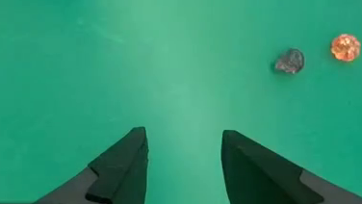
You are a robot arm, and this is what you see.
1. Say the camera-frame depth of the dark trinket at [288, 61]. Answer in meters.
I'd say 0.279 m.
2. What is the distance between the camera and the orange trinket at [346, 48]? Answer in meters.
About 0.291 m from the camera.
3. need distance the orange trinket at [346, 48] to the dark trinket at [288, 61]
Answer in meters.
Looks like 0.059 m.
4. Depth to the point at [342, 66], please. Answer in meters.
Maybe 0.299 m.
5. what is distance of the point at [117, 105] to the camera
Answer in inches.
Its depth is about 10.5 in.
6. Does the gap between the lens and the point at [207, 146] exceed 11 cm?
Yes
